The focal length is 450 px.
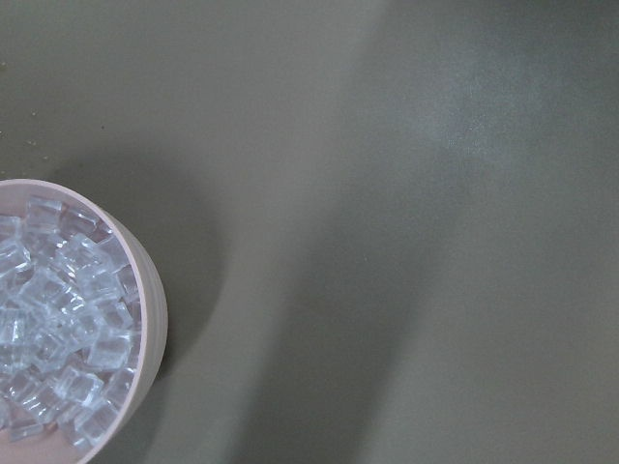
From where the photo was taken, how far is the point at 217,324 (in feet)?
1.196

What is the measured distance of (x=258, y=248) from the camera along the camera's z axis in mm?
367

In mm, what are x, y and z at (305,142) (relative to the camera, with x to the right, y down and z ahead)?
(-5, -73, 372)

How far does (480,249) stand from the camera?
33.7cm

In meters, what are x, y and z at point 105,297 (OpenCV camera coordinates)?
(-0.147, 0.048, 0.322)

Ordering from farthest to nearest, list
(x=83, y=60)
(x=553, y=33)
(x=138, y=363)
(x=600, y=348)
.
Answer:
(x=83, y=60), (x=553, y=33), (x=600, y=348), (x=138, y=363)

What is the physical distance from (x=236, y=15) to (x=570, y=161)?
0.303 m

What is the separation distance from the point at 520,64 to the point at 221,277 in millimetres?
293

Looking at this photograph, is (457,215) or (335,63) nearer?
(457,215)

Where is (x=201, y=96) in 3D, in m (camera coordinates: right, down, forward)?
(-0.096, -0.119, 0.394)

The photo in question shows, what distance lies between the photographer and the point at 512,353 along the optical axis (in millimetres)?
324

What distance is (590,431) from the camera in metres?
0.309

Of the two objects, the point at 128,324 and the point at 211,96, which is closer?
the point at 128,324

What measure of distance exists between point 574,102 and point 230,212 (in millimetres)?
283

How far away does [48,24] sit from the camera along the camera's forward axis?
1.419ft

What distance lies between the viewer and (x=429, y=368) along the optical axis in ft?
1.090

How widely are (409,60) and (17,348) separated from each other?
1.226 ft

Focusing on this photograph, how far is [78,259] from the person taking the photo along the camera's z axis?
327mm

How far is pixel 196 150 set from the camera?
0.388 metres

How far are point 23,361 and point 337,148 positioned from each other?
0.286 metres

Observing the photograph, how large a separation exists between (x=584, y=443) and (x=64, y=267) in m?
0.391

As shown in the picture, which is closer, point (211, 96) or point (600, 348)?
point (600, 348)

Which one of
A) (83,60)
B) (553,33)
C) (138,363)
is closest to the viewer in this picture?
(138,363)
